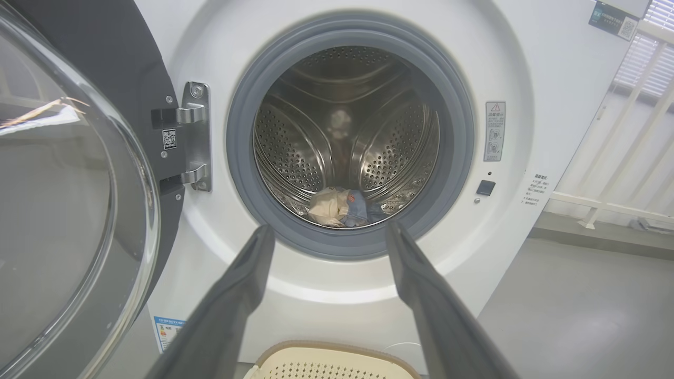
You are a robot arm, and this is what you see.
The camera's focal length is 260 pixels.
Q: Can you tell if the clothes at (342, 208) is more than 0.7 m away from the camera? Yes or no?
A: No.
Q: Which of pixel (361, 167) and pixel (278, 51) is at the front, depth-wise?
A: Pixel (278, 51).
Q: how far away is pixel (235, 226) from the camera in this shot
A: 0.391 m.
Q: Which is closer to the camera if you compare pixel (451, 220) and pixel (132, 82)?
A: Pixel (132, 82).
